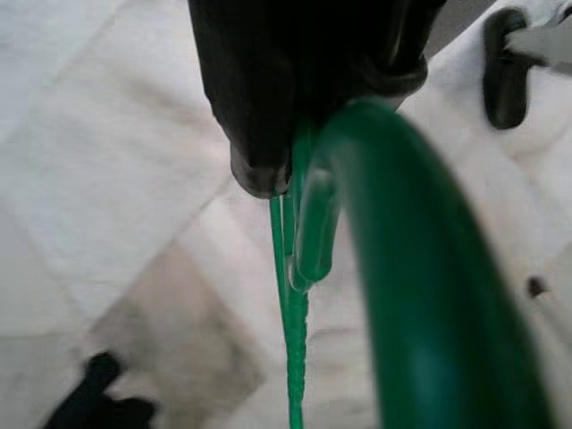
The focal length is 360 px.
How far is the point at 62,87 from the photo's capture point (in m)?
0.607

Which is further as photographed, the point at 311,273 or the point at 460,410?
the point at 311,273

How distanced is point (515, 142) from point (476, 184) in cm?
9.5

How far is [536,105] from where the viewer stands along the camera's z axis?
60.6cm

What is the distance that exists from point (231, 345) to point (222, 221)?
0.234 m

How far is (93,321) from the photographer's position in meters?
0.664

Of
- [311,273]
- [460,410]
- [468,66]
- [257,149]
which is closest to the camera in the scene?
[460,410]

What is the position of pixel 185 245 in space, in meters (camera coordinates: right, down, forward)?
(-0.180, 0.044, 0.641)

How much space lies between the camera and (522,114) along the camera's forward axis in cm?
60.1

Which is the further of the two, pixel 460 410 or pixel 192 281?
pixel 192 281

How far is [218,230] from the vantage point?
2.090 ft

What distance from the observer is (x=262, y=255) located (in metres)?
0.643

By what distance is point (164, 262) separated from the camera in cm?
64.6

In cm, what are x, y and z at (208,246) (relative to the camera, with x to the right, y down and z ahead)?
(-13.8, 4.6, 64.1)

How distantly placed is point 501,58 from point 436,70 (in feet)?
0.322

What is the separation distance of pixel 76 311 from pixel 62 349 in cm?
8.5

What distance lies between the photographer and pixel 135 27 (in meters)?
0.589

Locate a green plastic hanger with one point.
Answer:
(420, 296)
